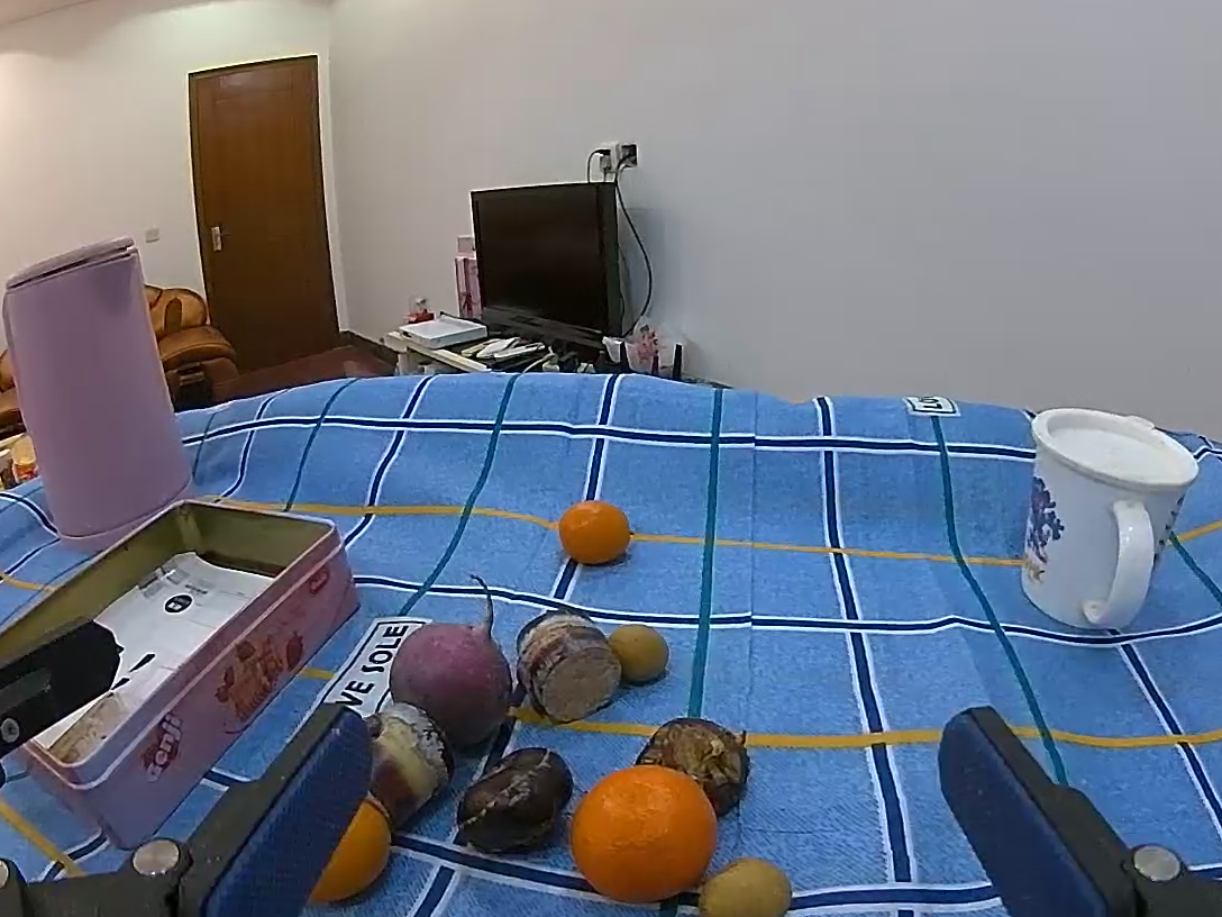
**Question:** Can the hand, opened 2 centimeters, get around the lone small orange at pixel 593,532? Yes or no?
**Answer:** no

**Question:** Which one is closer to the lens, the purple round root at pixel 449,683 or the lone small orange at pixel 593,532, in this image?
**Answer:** the purple round root

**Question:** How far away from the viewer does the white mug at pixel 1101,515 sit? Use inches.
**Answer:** 11.4 inches

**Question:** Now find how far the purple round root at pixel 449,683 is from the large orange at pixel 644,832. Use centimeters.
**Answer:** 9.7 centimeters

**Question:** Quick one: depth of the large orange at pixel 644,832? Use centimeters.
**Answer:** 19.3 centimeters

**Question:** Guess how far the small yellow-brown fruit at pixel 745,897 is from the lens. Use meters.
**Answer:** 0.183 meters

